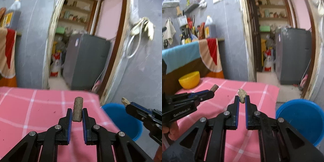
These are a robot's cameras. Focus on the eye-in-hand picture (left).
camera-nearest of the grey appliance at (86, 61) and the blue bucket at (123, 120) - the blue bucket
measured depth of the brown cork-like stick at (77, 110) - 11 centimeters
